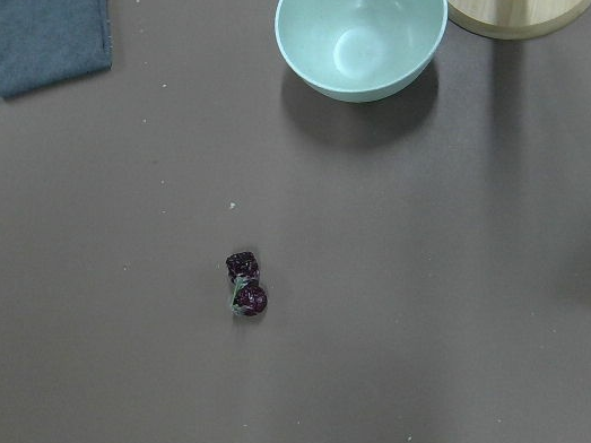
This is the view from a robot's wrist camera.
What's the distance between the surface at (x=129, y=379) and the surface at (x=0, y=60)?
Options: 0.071 m | 0.156 m | 0.740 m | 0.339 m

0.339 m

Give the 3D distance separating the surface at (x=310, y=338) and the surface at (x=497, y=258).
Options: 0.295 m | 0.082 m | 0.156 m

0.156 m

How far is the surface at (x=0, y=60) from where the picture was taken?
Options: 1.799 m | 3.326 m | 0.526 m | 0.973 m

0.526 m

How far off is the surface at (x=493, y=107) from whoever took this picture?
Options: 0.416 m | 0.269 m

0.416 m

Is the surface at (x=129, y=379) less than 0.7 m out from the lens?
Options: No | Yes

Yes

